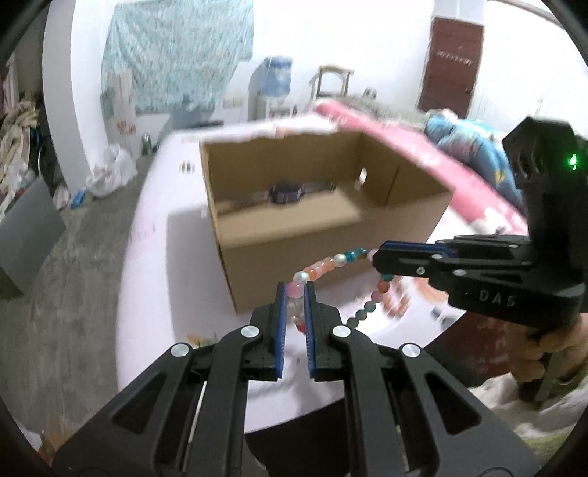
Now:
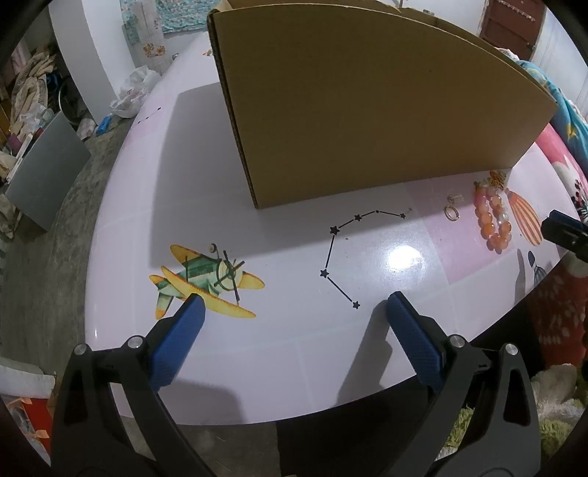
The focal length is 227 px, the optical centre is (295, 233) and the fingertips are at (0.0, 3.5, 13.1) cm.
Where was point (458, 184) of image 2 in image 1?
[367, 278]
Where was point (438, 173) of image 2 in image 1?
[350, 275]
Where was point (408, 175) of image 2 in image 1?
[326, 282]
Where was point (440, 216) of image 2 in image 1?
[351, 302]
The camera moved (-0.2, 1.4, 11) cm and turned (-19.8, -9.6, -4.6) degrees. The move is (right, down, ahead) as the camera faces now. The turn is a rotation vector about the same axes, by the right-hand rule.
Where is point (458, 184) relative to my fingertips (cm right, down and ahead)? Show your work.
In image 1: (367, 278)
Lens distortion: too large to triangulate
Depth by eye ≈ 15.1 cm
Right of the camera ≈ 13.7 cm
Down from the camera ≈ -4.2 cm
From the fingertips = (right, down, depth) − fingertips = (13.7, -4.2, 15.1) − (0.0, 3.5, 13.1) = (13.7, -7.7, 2.0) cm
Between the fingers? no
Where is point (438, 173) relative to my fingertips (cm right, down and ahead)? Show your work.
In image 1: (350, 275)
Lens distortion: too large to triangulate
Depth by eye ≈ 14.8 cm
Right of the camera ≈ 11.3 cm
Down from the camera ≈ -4.8 cm
From the fingertips = (right, down, depth) − fingertips = (11.3, -4.8, 14.8) − (0.0, 3.5, 13.1) = (11.3, -8.3, 1.7) cm
Between the fingers? no
